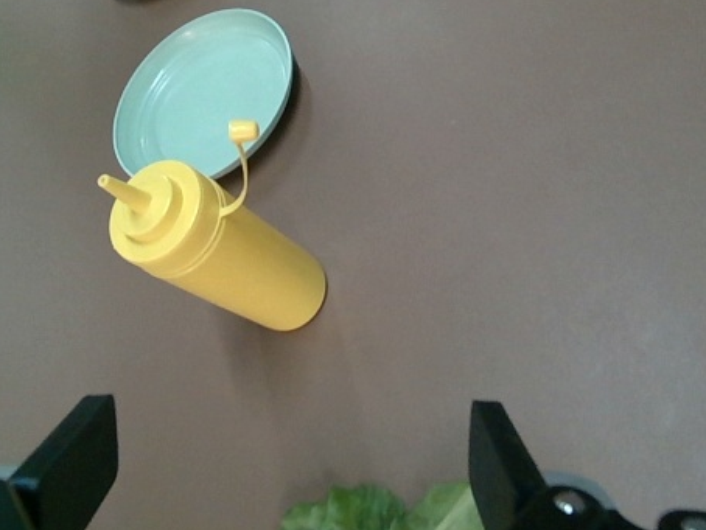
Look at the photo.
Query: which way in the cam pic up or down so the jaws face the lettuce leaf at column 359, row 526
Reply in plain English.
Result: Go down.
Query: which way in the cam pic up or down so the jaws face the yellow squeeze bottle at column 181, row 229
Reply in plain English.
Result: Go up.
Query: Is the yellow squeeze bottle at column 181, row 229 to the gripper's left or to its right? Reply in plain English.
Result: Left!
Query: How much approach distance remains between the fingertips and the lettuce leaf at column 359, row 526? In centimetres, please. Reply in plain English.
Result: Roughly 17.4 centimeters ahead of the tips.
